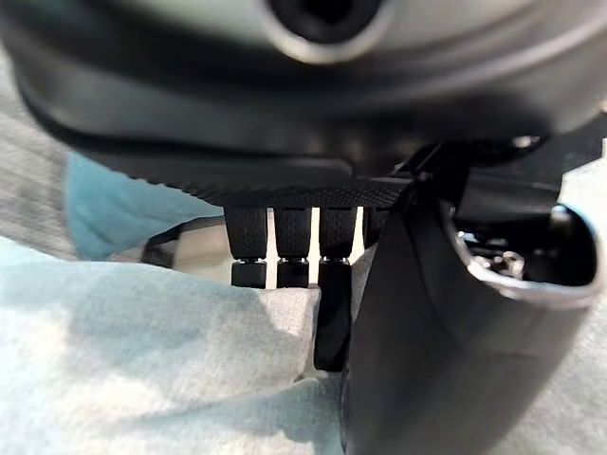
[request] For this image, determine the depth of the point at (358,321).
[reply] About 9.6 cm.
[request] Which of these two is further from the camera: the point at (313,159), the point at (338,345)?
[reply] Farther: the point at (338,345)
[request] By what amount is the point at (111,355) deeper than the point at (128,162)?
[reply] The point at (111,355) is 5.0 cm farther back.
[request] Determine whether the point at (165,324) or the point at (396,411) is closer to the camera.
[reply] It's the point at (396,411).
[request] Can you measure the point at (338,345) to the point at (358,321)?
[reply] roughly 3.3 cm
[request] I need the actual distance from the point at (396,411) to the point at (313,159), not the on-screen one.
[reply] 7.1 cm or so.
